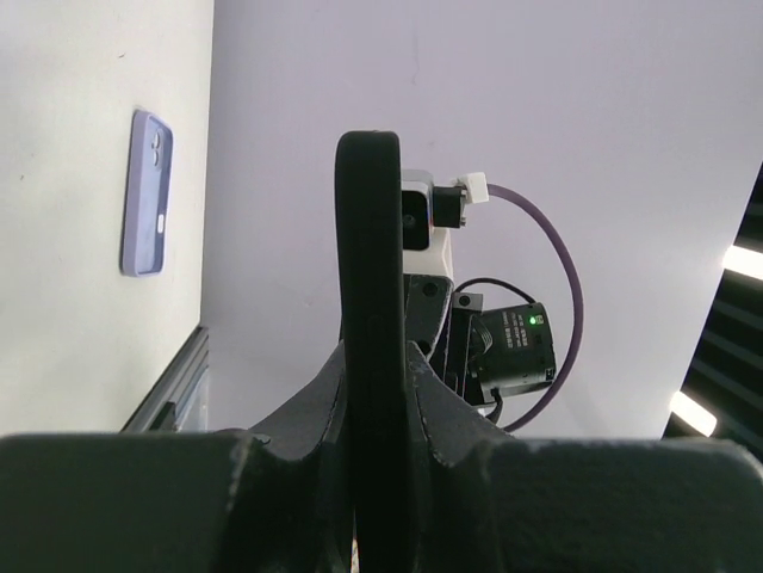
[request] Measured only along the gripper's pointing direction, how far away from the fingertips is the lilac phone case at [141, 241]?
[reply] roughly 0.236 m
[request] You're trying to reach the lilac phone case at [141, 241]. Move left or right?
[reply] left
